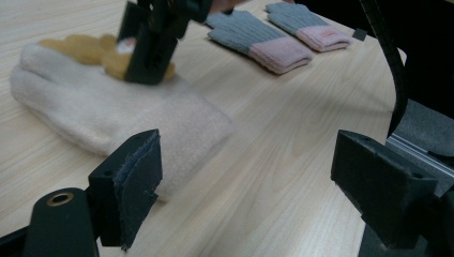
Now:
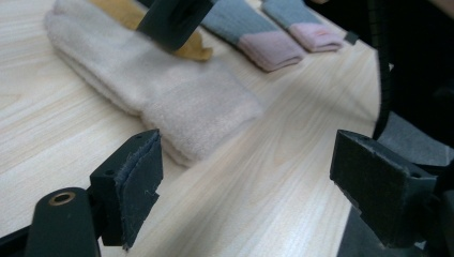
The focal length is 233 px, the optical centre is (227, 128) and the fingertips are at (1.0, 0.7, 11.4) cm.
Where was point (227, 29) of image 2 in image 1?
[238, 41]
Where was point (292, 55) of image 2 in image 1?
[301, 56]
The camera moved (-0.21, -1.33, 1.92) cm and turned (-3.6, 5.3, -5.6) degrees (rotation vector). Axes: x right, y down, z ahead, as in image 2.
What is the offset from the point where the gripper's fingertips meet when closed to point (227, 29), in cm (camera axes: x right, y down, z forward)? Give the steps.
In image 1: (238, 41)
Lens distortion: small
Without the rotation = (238, 41) rotated by (3.6, -5.3, 5.6) degrees = (226, 25)
Shift in y = 25 - 29 = -4 px, too small to triangulate
Depth by eye: about 27.2 cm
Right of the camera = (x - centre x) * depth / focal length = (227 - 227) * 27.2 / 233 = 0.0 cm
Down from the camera = (y - centre y) * depth / focal length = (29 - 128) * 27.2 / 233 = -11.6 cm
Offset = (right, down, depth) - fingertips = (0.0, -11.6, 27.2) - (1.0, 0.7, 11.4) = (-1.0, -12.3, 15.8) cm
Would the fingertips close on that exact spot? no
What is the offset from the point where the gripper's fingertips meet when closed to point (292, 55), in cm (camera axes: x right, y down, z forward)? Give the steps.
In image 1: (301, 56)
Lens distortion: small
Without the rotation = (301, 56) rotated by (3.6, -5.3, 5.6) degrees = (286, 48)
Shift in y = 48 - 55 = -7 px, too small to triangulate
Depth by eye: about 27.0 cm
Right of the camera: about 7.6 cm
Down from the camera: about -8.6 cm
Offset = (right, down, depth) - fingertips = (7.6, -8.6, 27.0) - (1.0, 0.7, 11.4) = (6.6, -9.3, 15.6) cm
Would the fingertips close on that exact spot? no
